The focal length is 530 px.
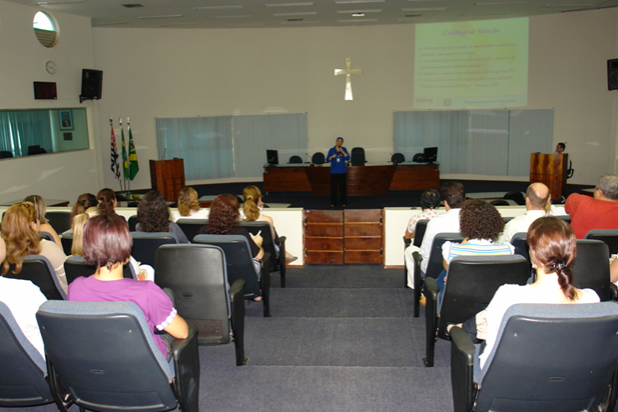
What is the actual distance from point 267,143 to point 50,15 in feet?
19.5

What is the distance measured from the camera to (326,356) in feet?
11.5

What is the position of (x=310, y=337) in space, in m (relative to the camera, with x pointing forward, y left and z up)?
(3.81, -0.01, -0.95)

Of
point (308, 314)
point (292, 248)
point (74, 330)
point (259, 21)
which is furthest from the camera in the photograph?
point (259, 21)

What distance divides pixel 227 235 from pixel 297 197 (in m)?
9.01

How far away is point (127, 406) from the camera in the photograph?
7.32 feet

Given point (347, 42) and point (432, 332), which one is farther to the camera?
point (347, 42)

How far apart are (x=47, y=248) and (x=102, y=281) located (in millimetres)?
1509

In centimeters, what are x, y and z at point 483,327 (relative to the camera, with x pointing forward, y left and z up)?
(250, -82, -57)

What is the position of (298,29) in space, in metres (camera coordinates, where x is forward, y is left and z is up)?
(14.12, 0.29, 4.63)

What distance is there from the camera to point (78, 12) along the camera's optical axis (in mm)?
11045

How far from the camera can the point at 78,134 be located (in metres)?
12.1

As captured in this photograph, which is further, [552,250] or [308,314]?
[308,314]

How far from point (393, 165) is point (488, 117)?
310cm

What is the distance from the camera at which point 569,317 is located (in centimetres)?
187

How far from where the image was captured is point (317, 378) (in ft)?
9.87

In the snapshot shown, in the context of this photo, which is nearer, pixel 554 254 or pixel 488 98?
pixel 554 254

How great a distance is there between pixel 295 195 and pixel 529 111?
6.36 metres

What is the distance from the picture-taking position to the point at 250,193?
5.10 meters

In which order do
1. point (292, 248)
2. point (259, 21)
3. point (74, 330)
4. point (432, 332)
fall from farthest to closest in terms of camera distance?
point (259, 21), point (292, 248), point (432, 332), point (74, 330)

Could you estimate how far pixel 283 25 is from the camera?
44.7 feet

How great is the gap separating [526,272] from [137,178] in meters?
12.3

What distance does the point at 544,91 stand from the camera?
44.3 ft
